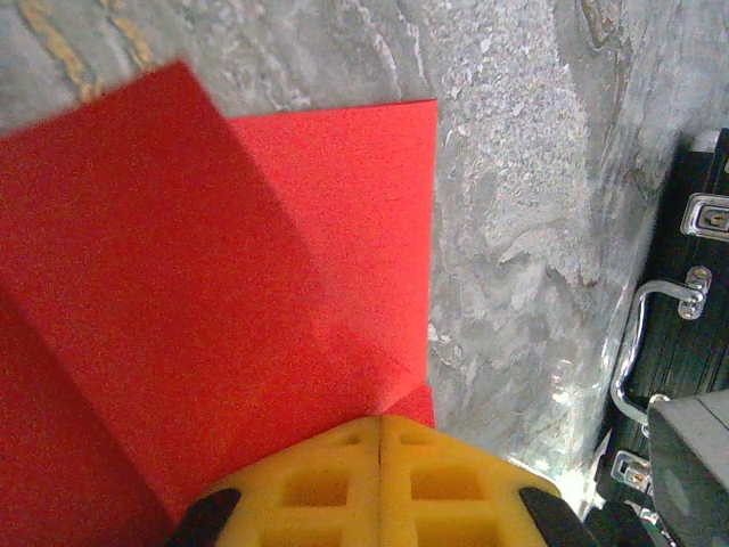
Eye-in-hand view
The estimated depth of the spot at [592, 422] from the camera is 32 centimeters.
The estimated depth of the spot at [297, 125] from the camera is 6 centimeters.
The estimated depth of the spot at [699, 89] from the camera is 30 centimeters.
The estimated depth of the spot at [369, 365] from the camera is 9 centimeters.
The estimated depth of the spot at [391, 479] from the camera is 7 centimeters.
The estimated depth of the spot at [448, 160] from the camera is 9 centimeters.
